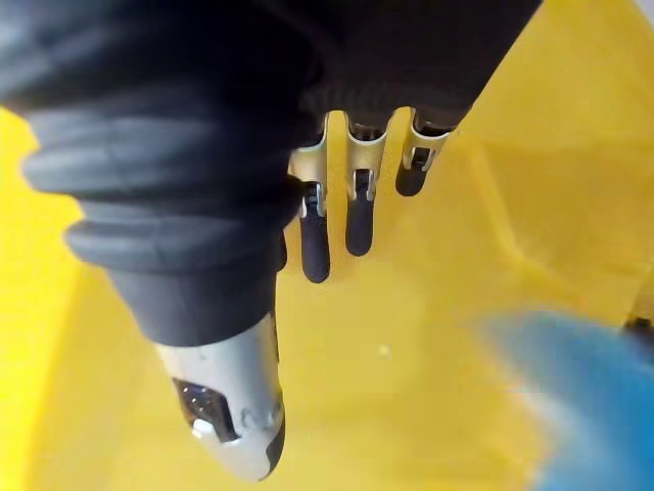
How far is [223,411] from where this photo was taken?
2.41 inches

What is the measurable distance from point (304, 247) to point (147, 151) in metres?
0.088

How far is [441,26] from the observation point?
53mm

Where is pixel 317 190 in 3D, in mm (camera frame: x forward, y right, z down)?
(119, 0, -26)

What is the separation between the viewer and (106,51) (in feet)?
0.117

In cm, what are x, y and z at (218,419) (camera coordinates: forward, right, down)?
(6.2, -2.0, 3.2)

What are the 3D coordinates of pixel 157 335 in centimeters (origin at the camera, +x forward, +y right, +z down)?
(5.3, -2.8, 1.3)

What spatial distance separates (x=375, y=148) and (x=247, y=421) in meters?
0.102

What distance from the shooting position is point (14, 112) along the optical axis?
43 millimetres

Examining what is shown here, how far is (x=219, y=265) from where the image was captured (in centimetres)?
4.8

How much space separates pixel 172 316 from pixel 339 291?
103 millimetres

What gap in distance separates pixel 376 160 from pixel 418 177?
0.025m

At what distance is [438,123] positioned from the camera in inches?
3.97

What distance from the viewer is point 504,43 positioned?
0.060 metres

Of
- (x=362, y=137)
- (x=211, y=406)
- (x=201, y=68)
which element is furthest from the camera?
(x=362, y=137)

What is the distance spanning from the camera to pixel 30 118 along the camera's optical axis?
4.3cm

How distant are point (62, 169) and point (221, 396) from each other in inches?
1.80

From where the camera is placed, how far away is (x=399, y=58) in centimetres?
6.1

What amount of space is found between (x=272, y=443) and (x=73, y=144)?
0.069 metres

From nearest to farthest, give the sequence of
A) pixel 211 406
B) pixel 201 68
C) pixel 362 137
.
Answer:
pixel 201 68 → pixel 211 406 → pixel 362 137

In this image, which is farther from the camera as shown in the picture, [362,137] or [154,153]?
[362,137]

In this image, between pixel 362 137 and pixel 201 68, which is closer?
pixel 201 68
